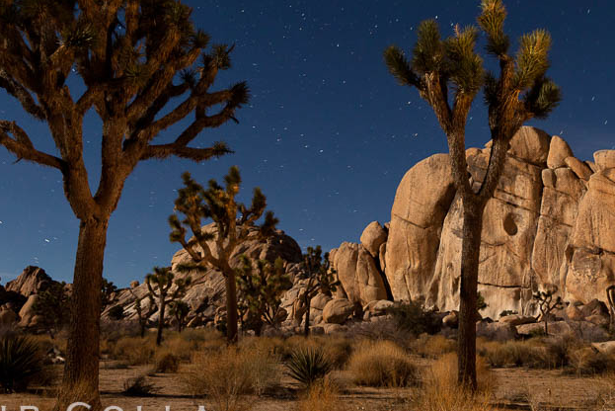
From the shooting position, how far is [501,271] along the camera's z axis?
48.4 meters

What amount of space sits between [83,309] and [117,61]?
14.5 ft

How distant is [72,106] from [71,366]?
4.29m

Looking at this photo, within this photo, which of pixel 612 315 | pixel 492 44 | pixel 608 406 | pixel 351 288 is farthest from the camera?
pixel 351 288

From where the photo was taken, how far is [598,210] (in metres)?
44.4

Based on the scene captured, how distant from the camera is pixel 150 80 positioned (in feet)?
35.0

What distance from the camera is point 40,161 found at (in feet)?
31.5

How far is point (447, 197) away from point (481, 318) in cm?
1460

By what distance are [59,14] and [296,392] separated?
8424mm

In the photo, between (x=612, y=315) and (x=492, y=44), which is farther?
(x=612, y=315)

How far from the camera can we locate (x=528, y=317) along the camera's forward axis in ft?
144

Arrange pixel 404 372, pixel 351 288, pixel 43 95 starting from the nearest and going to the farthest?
pixel 43 95 < pixel 404 372 < pixel 351 288

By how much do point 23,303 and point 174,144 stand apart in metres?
64.4

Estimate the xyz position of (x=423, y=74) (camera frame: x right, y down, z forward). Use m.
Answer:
(2.51, -2.82, 11.57)

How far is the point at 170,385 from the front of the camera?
44.6 ft

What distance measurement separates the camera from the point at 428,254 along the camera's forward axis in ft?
174

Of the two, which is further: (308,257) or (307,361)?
(308,257)

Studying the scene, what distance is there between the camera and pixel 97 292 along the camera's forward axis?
9.98 m

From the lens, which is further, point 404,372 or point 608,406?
point 404,372

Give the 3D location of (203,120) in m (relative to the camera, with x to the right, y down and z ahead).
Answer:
(-2.17, -1.82, 11.66)

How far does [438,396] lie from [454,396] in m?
0.75

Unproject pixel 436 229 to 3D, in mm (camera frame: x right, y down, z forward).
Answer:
(12525, 2260, 53138)

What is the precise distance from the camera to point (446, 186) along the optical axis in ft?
173
